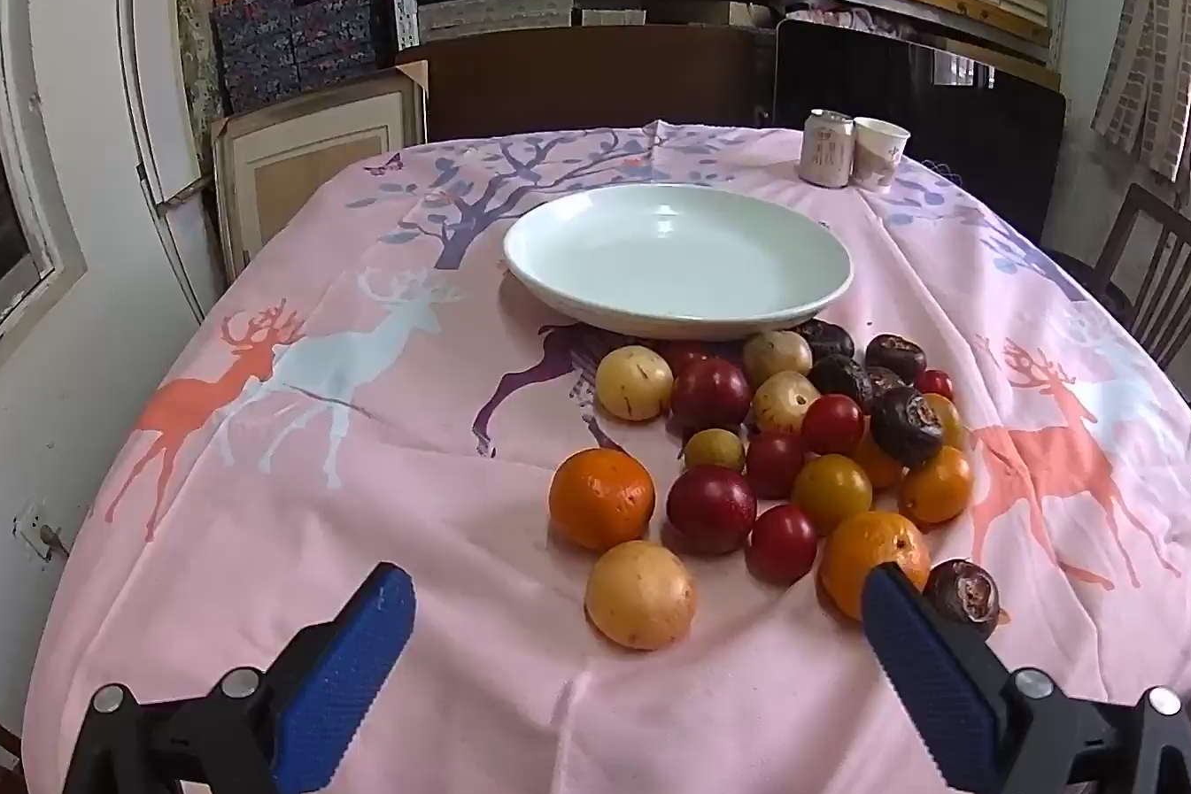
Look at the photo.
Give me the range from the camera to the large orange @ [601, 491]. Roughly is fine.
Roughly 22 centimetres.

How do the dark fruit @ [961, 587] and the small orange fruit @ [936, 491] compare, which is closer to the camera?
The dark fruit is closer to the camera.

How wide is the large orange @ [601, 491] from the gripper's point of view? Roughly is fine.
It measures about 4 centimetres.

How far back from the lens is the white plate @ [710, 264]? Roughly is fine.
41 centimetres.

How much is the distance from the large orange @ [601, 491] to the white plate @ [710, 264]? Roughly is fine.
Best guess: 26 centimetres.

